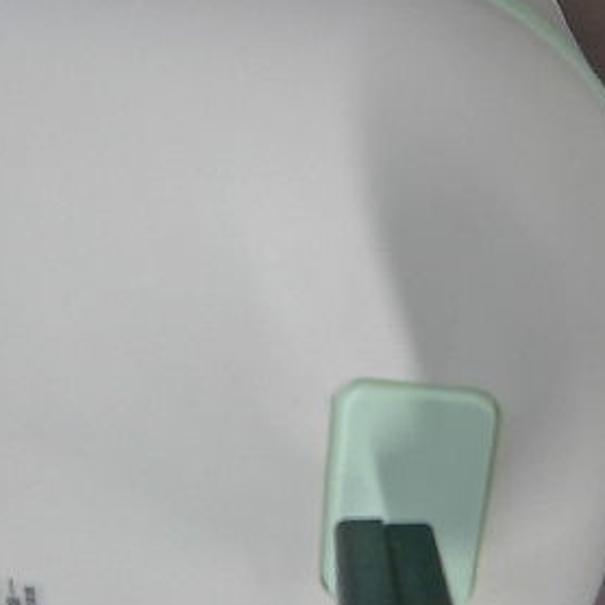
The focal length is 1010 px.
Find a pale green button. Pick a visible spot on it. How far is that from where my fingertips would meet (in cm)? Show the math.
Where the fingertips would meet: pixel (383, 584), depth ≈ 16.0 cm
Pale green button: pixel (408, 442), depth ≈ 15.8 cm
Forward = object depth - fingertip depth = 15.8 - 16.0 = -0.2 cm
Right of the fingertips ≈ 0.4 cm
Down from the fingertips ≈ -2.3 cm
Distance = √(forward² + right² + down²) = √((-0.2)² + 0.4² + (-2.3)²) = 2.3 cm
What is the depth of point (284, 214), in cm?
14.8
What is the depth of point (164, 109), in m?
0.15
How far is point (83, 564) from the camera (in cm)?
17.7
